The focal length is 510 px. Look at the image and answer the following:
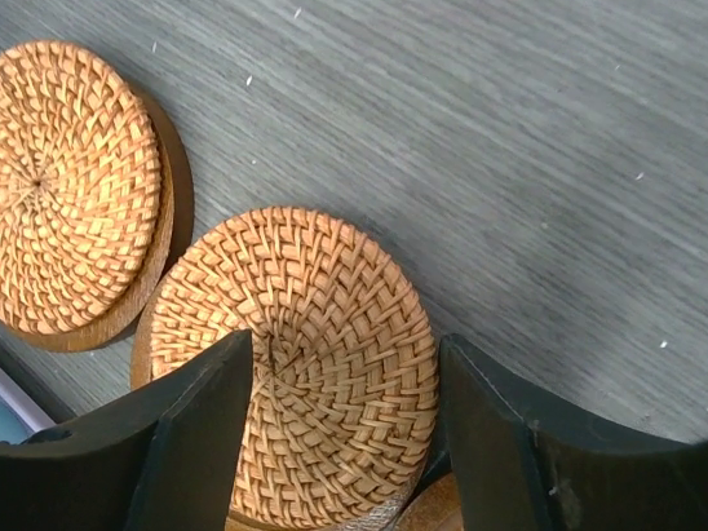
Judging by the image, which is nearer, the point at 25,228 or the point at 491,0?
the point at 491,0

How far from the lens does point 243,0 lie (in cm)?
17.5

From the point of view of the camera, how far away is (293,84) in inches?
6.68

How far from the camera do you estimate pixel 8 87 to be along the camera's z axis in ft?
0.617

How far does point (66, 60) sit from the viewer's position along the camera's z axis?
179 millimetres

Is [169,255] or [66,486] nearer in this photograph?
[66,486]

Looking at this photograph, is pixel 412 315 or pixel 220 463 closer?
pixel 220 463

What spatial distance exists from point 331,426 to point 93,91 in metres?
0.139

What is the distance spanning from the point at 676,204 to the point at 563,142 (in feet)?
0.110

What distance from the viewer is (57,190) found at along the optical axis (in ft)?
0.596

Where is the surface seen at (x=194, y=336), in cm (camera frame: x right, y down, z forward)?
(-5.1, 2.3, 16.0)

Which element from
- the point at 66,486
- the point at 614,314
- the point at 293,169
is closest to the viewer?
the point at 66,486

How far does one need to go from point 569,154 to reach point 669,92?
29 millimetres

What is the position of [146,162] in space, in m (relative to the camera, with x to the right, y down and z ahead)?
(-0.069, -0.034, 0.169)

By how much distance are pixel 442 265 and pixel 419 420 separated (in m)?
0.046

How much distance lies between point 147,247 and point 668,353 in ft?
0.532

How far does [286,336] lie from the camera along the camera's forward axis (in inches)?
5.92

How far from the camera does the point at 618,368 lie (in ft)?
0.457

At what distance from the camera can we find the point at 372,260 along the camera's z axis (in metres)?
0.146

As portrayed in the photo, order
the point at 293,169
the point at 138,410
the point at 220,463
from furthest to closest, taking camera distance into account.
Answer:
the point at 293,169
the point at 220,463
the point at 138,410

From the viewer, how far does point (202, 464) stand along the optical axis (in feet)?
0.315

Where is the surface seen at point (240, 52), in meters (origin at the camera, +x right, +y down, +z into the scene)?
(-0.039, -0.073, 0.176)

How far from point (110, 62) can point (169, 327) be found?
0.108 metres
